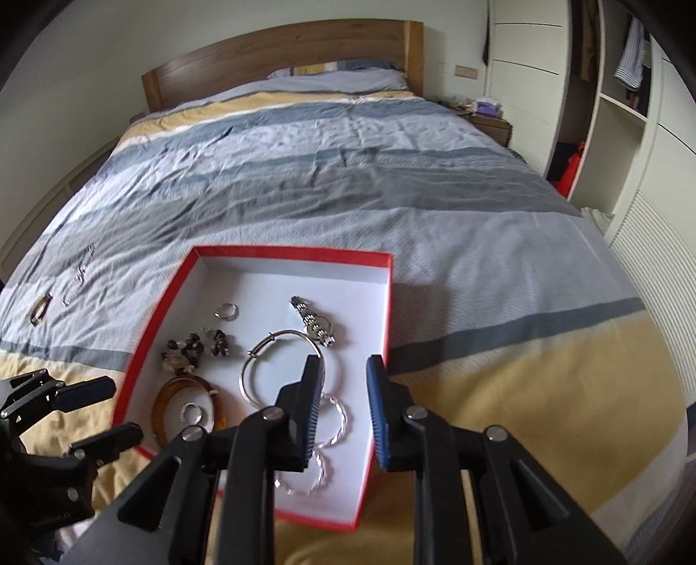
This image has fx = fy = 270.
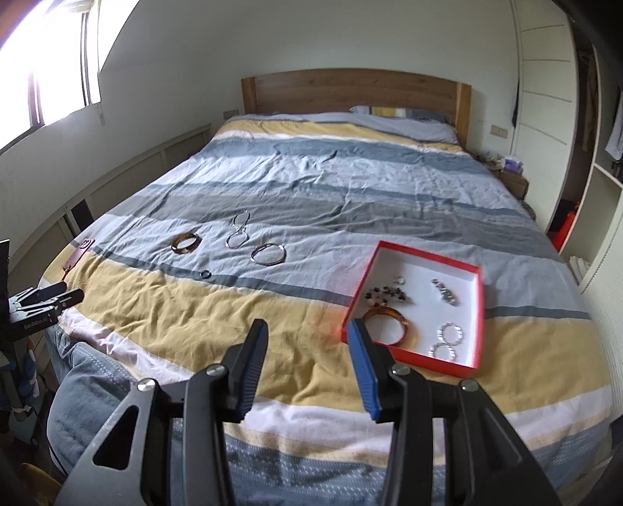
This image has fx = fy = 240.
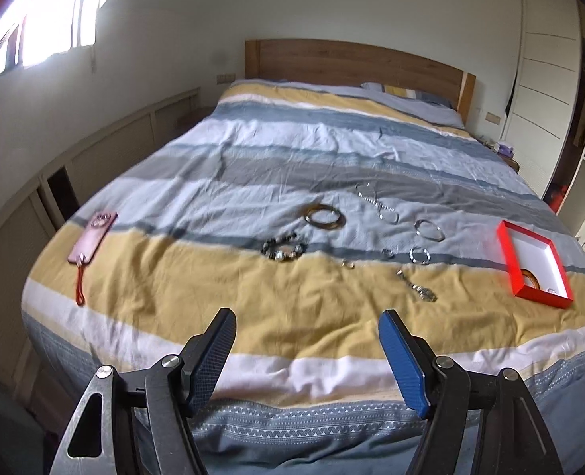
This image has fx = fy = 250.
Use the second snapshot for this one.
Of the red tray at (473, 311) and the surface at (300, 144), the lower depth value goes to the red tray at (473, 311).
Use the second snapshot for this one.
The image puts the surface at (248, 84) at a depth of 157.5 cm.
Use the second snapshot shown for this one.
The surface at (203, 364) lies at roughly 29.7 cm from the camera.
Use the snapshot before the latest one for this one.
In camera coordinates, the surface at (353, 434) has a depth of 22.4 cm.
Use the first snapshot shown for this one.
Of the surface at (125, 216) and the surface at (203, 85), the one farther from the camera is the surface at (203, 85).
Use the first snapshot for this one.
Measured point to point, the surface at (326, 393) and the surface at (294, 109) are 103.6 cm apart.
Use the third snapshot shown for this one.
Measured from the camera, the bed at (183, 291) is 33.3 cm away.
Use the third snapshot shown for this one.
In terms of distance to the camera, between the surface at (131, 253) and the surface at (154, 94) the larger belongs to the surface at (154, 94).
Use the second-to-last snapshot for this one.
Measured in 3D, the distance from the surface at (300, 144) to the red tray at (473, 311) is 115.3 cm.
